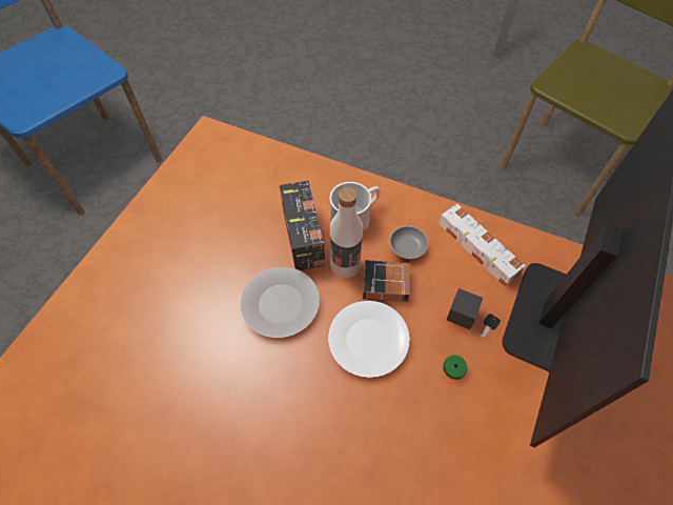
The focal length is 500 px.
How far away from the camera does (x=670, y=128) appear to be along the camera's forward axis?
2.332 feet

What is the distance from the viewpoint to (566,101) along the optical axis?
5.891 ft

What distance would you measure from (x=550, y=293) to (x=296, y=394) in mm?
537

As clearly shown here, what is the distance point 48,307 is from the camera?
98.1 centimetres

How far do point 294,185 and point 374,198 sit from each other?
6.95 inches

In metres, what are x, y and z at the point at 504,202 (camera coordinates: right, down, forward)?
(0.729, -0.217, 2.125)

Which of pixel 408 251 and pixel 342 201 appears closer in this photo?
pixel 342 201

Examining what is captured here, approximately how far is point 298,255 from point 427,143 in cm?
151.5

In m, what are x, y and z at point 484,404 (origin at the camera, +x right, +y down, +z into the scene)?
(0.264, 0.271, 0.875)

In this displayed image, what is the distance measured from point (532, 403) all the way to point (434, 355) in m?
0.19

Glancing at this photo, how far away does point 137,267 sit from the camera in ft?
3.37

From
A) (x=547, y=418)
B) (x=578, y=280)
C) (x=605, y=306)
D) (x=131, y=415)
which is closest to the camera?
(x=605, y=306)

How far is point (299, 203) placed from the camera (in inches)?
39.53

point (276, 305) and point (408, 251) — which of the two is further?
point (408, 251)

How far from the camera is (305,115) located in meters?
2.40

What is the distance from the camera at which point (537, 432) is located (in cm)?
75.2

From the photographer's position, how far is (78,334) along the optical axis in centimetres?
95.2
